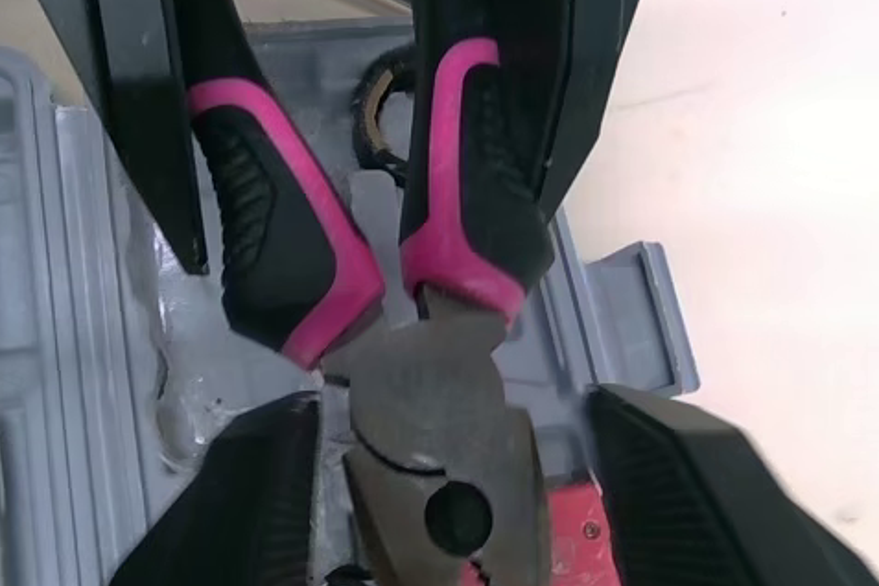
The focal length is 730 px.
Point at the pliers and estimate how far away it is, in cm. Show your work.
Position in the image: (443, 461)
Edge pixels: (236, 331), (542, 274)
Size in the image = √((542 - 236)² + (331 - 274)²) = 311 px
Physical size ≈ 4.5 cm
Depth = focal length · physical size / size in the image = 730 · 4.5 / 311 = 10.6 cm
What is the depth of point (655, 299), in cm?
19.6
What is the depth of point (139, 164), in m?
0.094
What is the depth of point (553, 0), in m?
0.097
